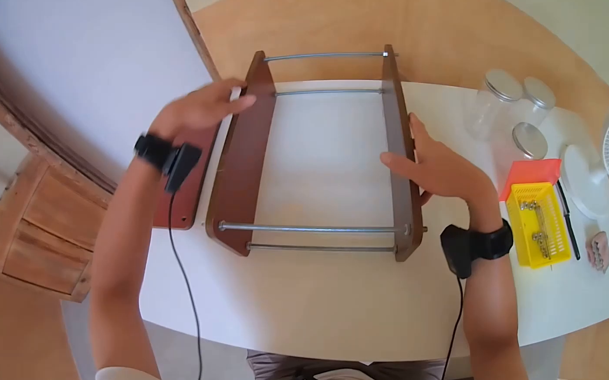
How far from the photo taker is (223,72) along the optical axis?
3.499ft

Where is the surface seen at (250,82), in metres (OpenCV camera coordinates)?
(-0.102, -0.199, 0.462)

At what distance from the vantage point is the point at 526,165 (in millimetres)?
365

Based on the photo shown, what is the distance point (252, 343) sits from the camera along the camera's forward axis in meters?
0.409

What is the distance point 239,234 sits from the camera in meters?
0.460

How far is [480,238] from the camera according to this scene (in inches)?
10.22

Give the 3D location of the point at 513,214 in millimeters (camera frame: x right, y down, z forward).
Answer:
(379, 40, 379)

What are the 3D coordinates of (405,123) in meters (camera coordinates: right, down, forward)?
(0.145, -0.097, 0.361)

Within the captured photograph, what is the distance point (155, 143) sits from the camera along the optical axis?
11.48 inches

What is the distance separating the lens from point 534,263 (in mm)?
342

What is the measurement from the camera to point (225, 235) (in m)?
0.443

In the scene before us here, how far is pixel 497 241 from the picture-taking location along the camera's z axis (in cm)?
24.8
